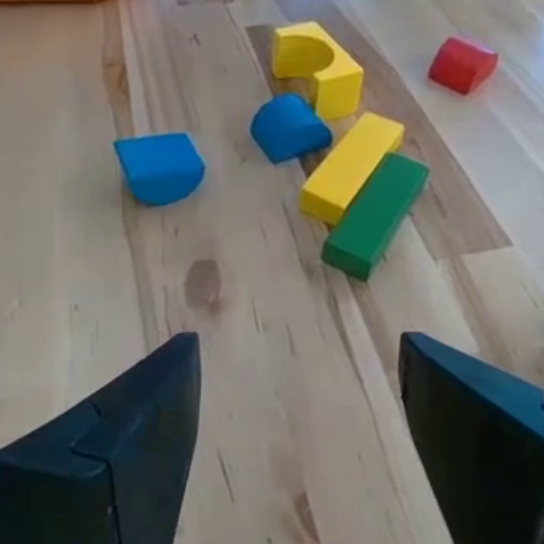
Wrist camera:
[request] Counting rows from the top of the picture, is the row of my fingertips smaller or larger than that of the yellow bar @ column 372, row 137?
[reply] larger
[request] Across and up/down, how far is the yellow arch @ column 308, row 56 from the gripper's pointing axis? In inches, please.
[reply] 0.8 right; 2.5 up
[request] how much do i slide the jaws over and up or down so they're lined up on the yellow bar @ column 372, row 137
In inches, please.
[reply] 2.0 right; 0.8 up
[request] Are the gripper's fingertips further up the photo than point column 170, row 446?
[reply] yes
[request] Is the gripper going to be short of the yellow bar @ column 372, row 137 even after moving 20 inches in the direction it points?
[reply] no
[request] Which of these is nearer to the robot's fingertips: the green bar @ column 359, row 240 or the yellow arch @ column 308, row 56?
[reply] green bar
